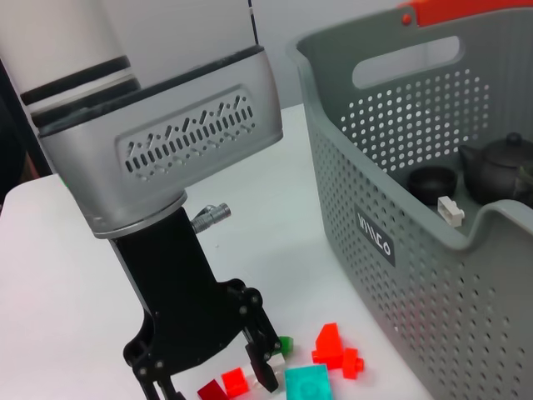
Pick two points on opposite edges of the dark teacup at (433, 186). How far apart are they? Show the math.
Physical size ≈ 4.6 cm
Edge pixels: (407, 186), (455, 186)
Size in pixels = 455 - 407 = 48 px
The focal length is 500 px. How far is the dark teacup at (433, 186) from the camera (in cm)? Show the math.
Depth = focal length · physical size / size in pixels = 500 · 4.6 / 48 = 47.9 cm
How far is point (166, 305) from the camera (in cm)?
28.3
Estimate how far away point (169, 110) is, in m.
0.243
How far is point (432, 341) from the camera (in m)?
0.305
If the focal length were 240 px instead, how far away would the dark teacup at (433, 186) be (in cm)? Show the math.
Depth = focal length · physical size / size in pixels = 240 · 4.6 / 48 = 23.0 cm
